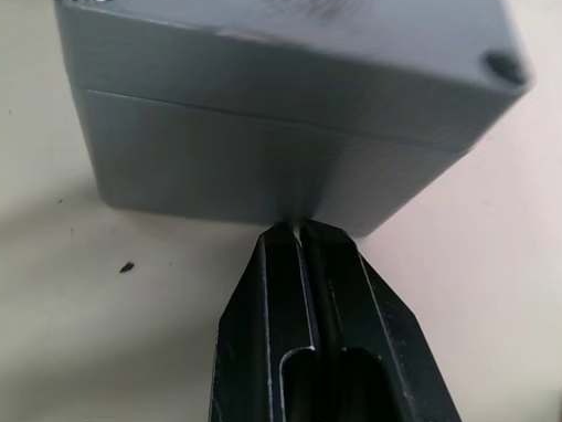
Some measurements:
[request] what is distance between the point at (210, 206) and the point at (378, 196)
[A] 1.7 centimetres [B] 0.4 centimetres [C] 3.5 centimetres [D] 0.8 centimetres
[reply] [C] 3.5 centimetres
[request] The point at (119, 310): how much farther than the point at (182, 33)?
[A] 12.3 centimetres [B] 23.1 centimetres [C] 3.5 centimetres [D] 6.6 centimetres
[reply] [C] 3.5 centimetres
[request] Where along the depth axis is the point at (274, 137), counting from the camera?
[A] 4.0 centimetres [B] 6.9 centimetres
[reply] [B] 6.9 centimetres
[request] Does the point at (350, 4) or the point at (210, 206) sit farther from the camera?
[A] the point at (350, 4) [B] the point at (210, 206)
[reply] [B] the point at (210, 206)
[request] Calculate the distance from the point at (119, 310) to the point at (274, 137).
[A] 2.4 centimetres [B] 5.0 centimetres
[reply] [B] 5.0 centimetres
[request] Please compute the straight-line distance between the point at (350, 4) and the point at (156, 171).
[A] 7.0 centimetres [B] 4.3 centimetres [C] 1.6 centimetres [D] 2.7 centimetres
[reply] [B] 4.3 centimetres
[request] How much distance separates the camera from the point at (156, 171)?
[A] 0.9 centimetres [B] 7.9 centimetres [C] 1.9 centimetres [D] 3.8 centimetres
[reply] [B] 7.9 centimetres
